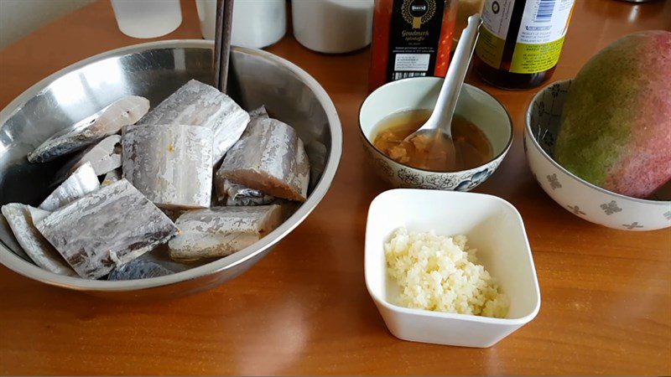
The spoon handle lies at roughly 0.540m from the camera.
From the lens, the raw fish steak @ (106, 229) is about 0.451m away.
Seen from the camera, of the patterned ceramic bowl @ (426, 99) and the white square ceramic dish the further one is the patterned ceramic bowl.
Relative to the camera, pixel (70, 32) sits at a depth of 0.698m.
